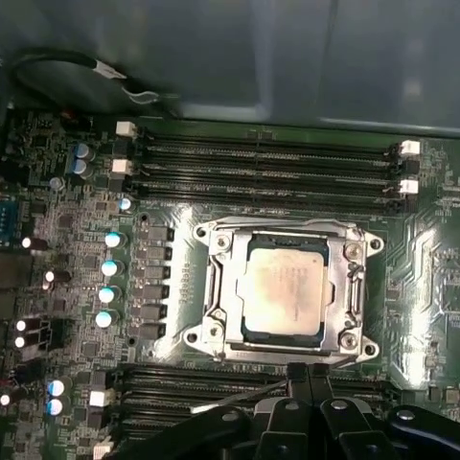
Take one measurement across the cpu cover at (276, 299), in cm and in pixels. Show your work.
Physical size ≈ 7.6 cm
Edges: (274, 364), (280, 220)
Apparent size = √((280 − 274)² + (364 − 220)²) = 144 px
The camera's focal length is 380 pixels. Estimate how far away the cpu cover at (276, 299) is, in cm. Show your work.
Depth = focal length × physical size ÷ apparent size = 380 × 7.6 ÷ 144 = 20.1 cm
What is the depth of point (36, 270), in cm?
20.2
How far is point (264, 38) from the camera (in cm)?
13.8
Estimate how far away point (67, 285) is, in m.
0.202
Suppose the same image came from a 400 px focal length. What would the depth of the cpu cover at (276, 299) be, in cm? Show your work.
Depth = focal length × physical size ÷ apparent size = 400 × 7.6 ÷ 144 = 21.1 cm
